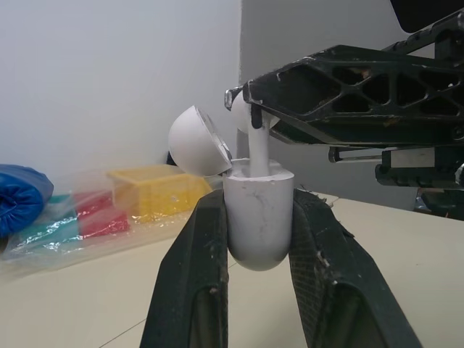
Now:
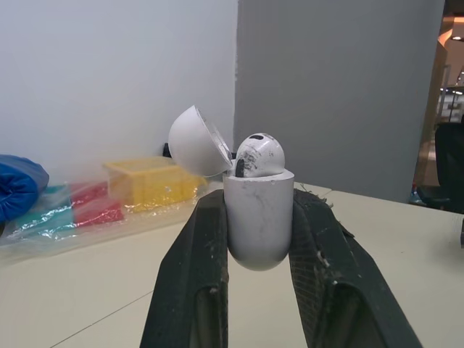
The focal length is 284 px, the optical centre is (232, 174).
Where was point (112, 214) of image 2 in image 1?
[119, 225]
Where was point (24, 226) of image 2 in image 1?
[28, 239]
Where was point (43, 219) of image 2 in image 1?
[48, 231]
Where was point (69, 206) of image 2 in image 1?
[74, 218]
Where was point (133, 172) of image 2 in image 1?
[139, 181]
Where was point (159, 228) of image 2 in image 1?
[167, 239]
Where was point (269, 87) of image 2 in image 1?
hidden
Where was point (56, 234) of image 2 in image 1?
[62, 247]
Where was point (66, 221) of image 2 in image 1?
[72, 233]
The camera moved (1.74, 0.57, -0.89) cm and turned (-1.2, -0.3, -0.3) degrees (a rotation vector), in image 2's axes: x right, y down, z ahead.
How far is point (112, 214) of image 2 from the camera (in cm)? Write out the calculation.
Match in image 1: (119, 225)
Lens distortion: small
Corrected for the turn = (119, 225) rotated by (1.2, 0.3, 0.3) degrees = (121, 218)
Parallax in x = 121 − 112 = 9 px, too small to triangulate
Estimated depth ≈ 47.2 cm
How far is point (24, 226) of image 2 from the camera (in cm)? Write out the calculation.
Match in image 1: (28, 239)
Lens distortion: small
Corrected for the turn = (28, 239) rotated by (1.2, 0.3, 0.3) degrees = (31, 231)
Parallax in x = 31 − 24 = 7 px, too small to triangulate
Estimated depth ≈ 39.9 cm
